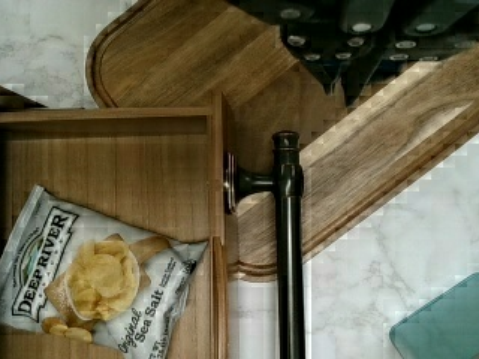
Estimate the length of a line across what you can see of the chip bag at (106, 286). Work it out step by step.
True span ~ 17.6 cm
Endpoints: (4, 252), (181, 312)
Span in the image = sqrt((181 - 4)**2 + (312 - 252)**2) = 187 px
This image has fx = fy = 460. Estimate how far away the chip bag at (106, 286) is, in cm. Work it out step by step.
Distance from the camera = focal length * true span / span in the image = 460 * 17.6 / 187 = 43.3 cm
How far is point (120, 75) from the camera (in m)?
0.47
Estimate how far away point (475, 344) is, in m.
0.33
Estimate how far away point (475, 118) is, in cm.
44.5
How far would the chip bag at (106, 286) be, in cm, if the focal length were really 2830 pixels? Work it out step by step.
Distance from the camera = focal length * true span / span in the image = 2830 * 17.6 / 187 = 266.4 cm
